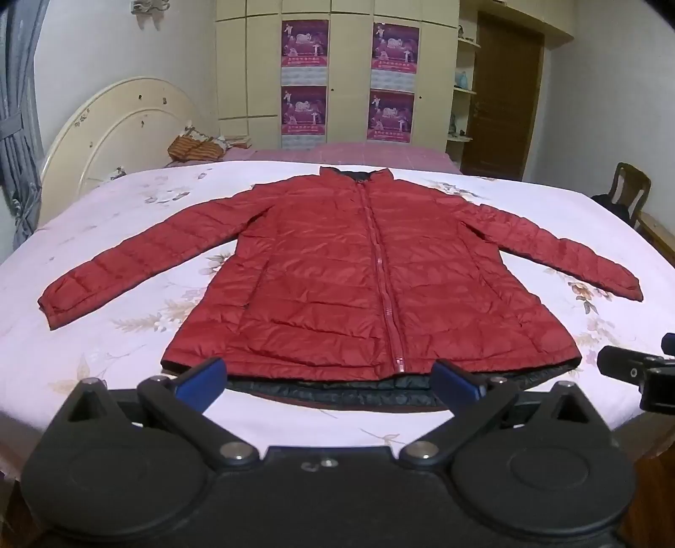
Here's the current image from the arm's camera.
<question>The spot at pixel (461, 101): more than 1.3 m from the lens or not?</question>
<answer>Yes.</answer>
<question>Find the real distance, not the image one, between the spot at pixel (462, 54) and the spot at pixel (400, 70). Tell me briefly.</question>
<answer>About 0.80 m.</answer>
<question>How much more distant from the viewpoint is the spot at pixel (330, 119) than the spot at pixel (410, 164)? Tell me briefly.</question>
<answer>0.60 m more distance.</answer>
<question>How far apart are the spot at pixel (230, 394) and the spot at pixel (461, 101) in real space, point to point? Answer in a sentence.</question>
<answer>It's about 3.22 m.</answer>
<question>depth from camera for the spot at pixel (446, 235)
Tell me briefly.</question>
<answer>About 0.50 m from the camera.</answer>
